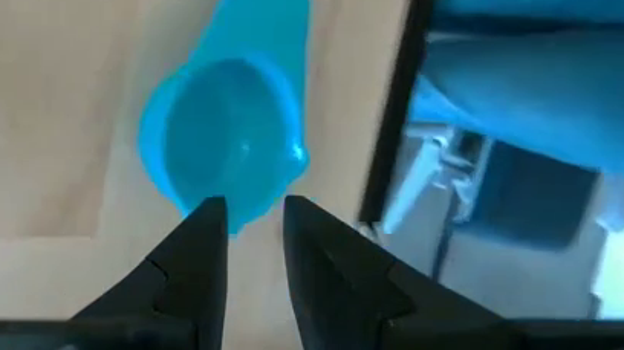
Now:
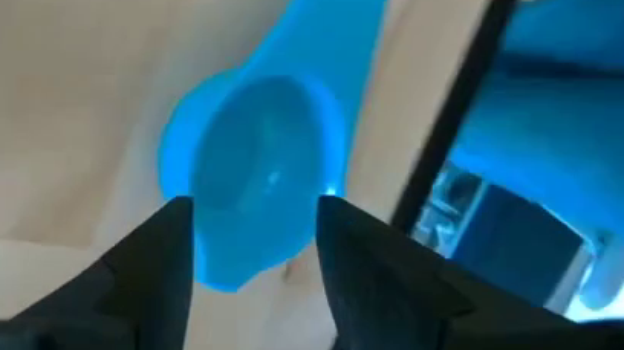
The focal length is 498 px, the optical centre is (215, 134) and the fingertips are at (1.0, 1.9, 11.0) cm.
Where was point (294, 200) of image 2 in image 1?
[263, 165]
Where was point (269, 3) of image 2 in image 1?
out of view
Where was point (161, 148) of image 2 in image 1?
[140, 138]
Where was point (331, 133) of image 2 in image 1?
[285, 103]
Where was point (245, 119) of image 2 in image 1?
[207, 99]
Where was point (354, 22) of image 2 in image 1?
[285, 1]
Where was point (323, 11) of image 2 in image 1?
out of view
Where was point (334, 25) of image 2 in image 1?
[267, 7]
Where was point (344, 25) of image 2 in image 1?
[277, 5]
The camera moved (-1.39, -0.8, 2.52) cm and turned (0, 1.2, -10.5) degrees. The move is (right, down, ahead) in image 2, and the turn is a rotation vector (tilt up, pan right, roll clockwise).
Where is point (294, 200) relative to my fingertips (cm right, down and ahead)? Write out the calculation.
In image 1: (263, 165)
Lens distortion: small
With the camera's turn undone = (263, 165) rotated by (0, -1.2, 10.5) degrees = (246, 172)
Shift in x = 246 − 294 = -48 px
Pixels from centre = 246 − 215 = 31 px
Depth = (focal length × move right − pixels from centre × move ahead) / shift = (498 × (-1.39) − 31 × 2.52) / (-48) = (-692.22 − 78.12) / (-48) = -770.34 / (-48) = 16.0 cm
Right of the camera = (x − centre x) × depth / focal length = (294 − 215) × 16.0 / 498 = 2.5 cm
Down from the camera = (y − centre y) × depth / focal length = (200 − 134) × 16.0 / 498 = 2.1 cm
Offset = (right, down, depth) − fingertips = (2.5, 2.1, 16.0) − (1.0, 1.9, 11.0) = (1.5, 0.2, 5.0) cm
Would closing now pinch that exact spot? no
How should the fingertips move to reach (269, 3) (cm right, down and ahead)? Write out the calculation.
In image 1: out of view, so can't triangulate
Depth by eye ≈ 16.6 cm
Right of the camera = (x − centre x) × depth / focal length = (269 − 215) × 16.6 / 498 = 1.8 cm
Down from the camera = (y − centre y) × depth / focal length = (3 − 134) × 16.6 / 498 = -4.4 cm
Offset = (right, down, depth) − fingertips = (1.8, -4.4, 16.6) − (1.0, 1.9, 11.0) = (0.8, -6.3, 5.6) cm
Would closing now pinch that exact spot? no
